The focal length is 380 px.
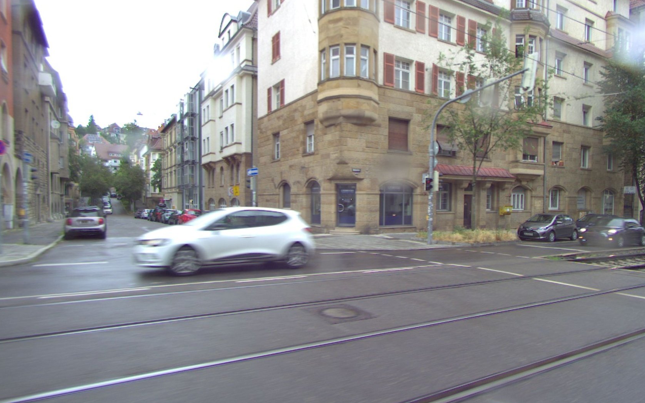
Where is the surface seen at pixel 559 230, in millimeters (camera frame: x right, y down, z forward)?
(13093, 1535, 20958)

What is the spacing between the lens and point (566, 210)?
29654 mm

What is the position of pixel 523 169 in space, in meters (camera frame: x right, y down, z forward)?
(13.68, -2.12, 25.86)

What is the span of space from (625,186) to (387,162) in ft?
87.7

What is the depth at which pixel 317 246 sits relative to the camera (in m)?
9.52

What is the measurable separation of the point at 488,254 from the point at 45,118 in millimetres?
47145

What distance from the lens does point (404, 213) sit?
21.9 m

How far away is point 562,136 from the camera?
2925 centimetres

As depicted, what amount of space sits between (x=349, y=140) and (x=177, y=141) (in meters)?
38.0

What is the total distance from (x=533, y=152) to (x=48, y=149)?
157ft

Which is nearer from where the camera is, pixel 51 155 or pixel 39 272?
pixel 39 272

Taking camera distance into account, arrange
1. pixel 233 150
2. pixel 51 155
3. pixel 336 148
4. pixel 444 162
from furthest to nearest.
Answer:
pixel 51 155
pixel 233 150
pixel 444 162
pixel 336 148

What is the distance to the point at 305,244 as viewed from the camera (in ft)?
30.7

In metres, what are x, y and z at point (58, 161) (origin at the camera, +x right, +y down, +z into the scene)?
(-36.70, -5.37, 52.99)

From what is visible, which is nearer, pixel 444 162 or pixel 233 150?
pixel 444 162

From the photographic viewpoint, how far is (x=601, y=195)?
33408mm

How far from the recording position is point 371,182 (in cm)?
1991

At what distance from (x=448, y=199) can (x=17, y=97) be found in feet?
98.2

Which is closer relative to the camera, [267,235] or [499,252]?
[267,235]

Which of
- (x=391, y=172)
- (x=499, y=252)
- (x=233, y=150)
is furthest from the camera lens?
(x=233, y=150)

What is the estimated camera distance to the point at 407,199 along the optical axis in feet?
72.6

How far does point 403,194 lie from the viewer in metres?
23.0

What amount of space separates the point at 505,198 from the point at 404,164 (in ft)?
30.8
